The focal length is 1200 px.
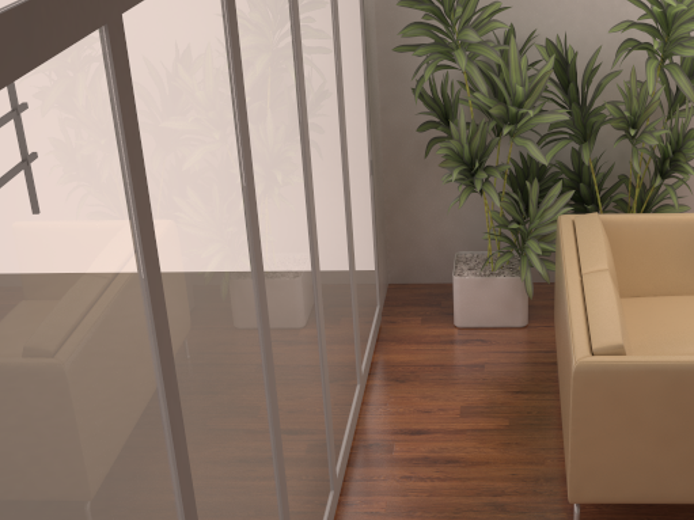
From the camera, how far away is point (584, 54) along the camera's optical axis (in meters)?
6.96

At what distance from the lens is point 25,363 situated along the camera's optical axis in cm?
191

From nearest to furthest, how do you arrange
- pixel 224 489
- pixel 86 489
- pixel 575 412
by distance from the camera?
pixel 86 489 < pixel 224 489 < pixel 575 412

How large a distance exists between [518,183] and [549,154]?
15.0 inches

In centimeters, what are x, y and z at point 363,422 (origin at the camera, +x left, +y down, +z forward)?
(-8, 80, 587)

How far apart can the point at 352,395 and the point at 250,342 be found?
7.42 feet

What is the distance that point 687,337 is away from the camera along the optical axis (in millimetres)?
5579

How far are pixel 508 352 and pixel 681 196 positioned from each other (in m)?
1.55

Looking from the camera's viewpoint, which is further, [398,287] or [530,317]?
[398,287]

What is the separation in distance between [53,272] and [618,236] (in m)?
4.45

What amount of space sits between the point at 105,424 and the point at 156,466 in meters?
0.34

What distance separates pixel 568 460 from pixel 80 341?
2.95 m

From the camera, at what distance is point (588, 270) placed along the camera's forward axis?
5353 mm

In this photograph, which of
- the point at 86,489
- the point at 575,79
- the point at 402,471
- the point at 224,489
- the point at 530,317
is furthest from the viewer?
the point at 530,317

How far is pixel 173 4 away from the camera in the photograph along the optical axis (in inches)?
112

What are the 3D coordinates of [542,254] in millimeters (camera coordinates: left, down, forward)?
(-1113, -31, 6851)

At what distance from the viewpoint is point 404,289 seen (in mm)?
7477

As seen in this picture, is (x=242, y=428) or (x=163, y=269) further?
(x=242, y=428)

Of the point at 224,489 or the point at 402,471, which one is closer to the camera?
the point at 224,489

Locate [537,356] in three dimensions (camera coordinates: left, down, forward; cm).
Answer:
(-103, 52, 646)

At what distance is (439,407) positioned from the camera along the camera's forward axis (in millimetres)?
5968

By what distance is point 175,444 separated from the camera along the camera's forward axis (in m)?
2.70

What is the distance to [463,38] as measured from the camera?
20.3 ft
